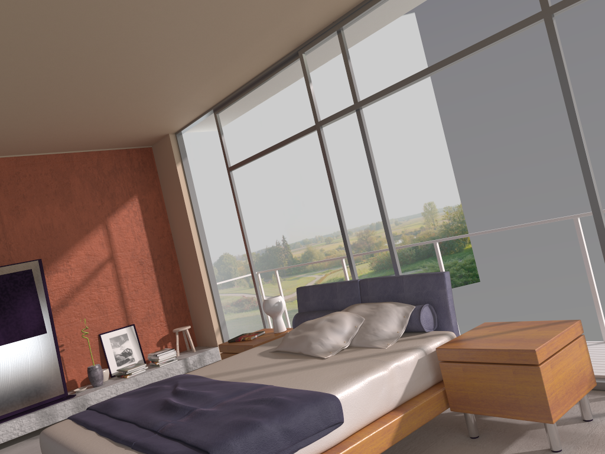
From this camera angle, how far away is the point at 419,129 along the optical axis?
78.6 ft

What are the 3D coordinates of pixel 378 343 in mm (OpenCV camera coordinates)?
(508, 776, 3504)

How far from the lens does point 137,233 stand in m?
7.06

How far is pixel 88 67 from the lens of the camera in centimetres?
430

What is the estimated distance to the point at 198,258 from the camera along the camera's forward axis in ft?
22.7

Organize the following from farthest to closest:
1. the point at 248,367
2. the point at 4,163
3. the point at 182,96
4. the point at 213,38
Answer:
the point at 4,163 > the point at 182,96 > the point at 213,38 > the point at 248,367

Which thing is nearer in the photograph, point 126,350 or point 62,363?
point 62,363

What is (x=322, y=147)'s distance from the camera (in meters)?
4.92

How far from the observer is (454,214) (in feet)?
78.3

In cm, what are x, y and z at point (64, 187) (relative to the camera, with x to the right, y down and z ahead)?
(-298, -49, 657)

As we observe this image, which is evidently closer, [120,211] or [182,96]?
[182,96]

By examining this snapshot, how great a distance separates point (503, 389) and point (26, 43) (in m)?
3.80

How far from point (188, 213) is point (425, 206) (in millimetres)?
18375

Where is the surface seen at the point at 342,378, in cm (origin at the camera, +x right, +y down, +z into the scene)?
(23, 85, 295)

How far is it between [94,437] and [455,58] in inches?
133

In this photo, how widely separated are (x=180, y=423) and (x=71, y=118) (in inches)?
153

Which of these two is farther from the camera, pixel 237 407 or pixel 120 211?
pixel 120 211

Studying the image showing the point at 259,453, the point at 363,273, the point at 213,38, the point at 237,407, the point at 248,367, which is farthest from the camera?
the point at 363,273

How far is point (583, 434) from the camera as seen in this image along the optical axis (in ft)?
9.35

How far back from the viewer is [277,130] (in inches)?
943

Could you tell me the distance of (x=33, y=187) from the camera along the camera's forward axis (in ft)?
20.8

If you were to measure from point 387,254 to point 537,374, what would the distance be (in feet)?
70.0

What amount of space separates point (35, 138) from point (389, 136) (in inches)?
774
